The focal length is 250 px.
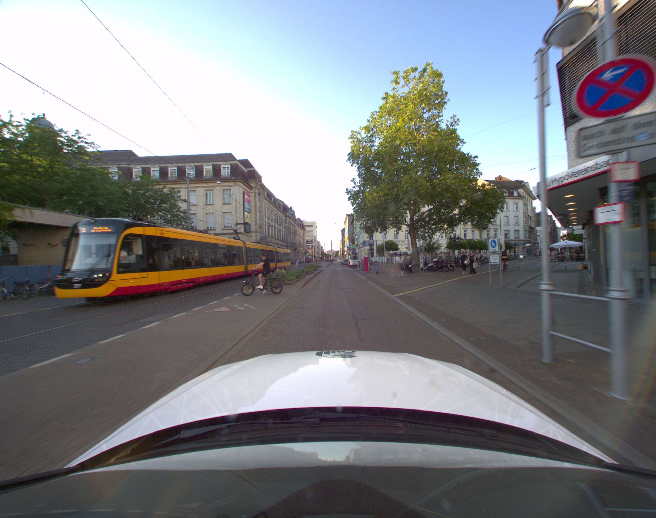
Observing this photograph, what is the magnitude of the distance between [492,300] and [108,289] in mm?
13546

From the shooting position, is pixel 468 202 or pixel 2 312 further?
pixel 468 202

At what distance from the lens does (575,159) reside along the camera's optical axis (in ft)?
9.00

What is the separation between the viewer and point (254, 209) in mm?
52143

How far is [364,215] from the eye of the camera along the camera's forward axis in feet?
84.6

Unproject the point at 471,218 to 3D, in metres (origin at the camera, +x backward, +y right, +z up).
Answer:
(-23.83, 13.53, 3.74)

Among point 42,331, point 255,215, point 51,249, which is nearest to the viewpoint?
point 42,331

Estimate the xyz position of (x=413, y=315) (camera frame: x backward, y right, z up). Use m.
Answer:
(-6.70, 2.22, -1.57)

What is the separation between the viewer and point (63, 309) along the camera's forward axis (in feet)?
30.0

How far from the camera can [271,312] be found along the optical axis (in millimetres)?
7267

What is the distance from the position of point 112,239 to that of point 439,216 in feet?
91.2

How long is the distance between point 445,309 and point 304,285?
352 inches

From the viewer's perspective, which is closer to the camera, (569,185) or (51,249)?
(569,185)

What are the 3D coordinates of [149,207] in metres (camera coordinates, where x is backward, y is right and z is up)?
(-28.50, -21.22, 5.73)

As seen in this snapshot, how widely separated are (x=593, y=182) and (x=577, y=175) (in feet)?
2.22

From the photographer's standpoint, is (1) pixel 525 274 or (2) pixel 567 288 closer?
(2) pixel 567 288

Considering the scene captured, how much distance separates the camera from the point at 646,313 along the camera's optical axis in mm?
5182

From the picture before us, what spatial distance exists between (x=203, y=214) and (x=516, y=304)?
5051 cm

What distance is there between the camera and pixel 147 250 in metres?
10.7

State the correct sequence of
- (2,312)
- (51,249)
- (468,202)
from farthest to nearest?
(468,202), (51,249), (2,312)

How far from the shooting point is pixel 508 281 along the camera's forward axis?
40.0 ft

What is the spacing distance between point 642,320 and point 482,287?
6039 millimetres

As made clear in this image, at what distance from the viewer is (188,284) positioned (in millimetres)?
13346
